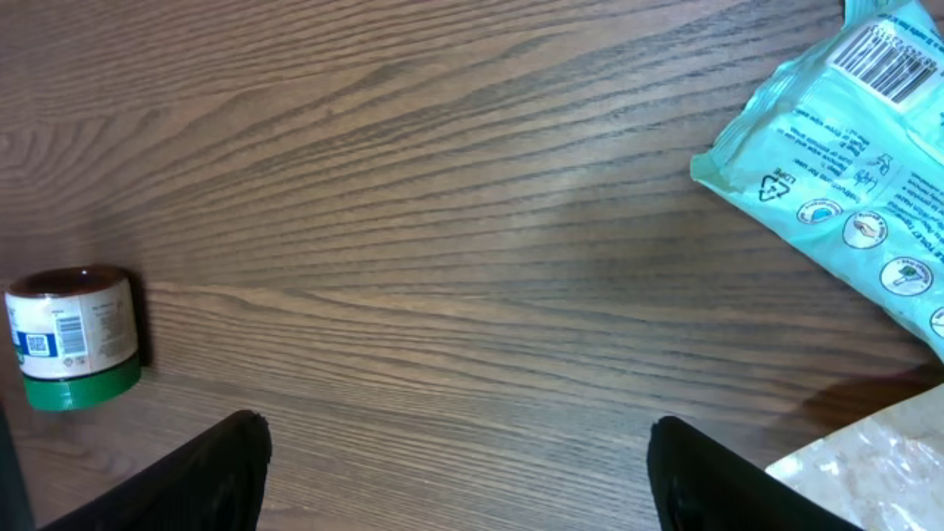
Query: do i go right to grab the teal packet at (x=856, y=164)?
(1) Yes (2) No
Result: 1
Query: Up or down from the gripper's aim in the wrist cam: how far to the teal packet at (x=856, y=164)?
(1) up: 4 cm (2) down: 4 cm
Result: 1
